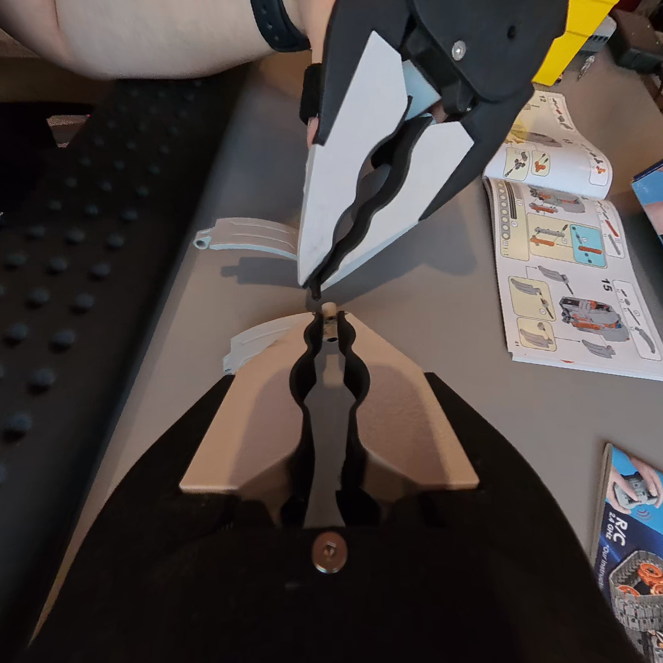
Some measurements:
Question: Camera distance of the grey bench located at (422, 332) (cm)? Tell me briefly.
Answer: Roughly 20.8 centimeters.

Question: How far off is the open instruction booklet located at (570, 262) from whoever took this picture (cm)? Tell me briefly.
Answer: 25.1 centimeters, roughly.

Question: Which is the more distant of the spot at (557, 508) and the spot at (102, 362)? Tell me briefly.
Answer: The spot at (102, 362).

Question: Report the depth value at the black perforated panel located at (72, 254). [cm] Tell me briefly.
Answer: That's 17.8 centimeters.

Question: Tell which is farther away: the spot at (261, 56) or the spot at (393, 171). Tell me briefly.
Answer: It would be the spot at (261, 56).

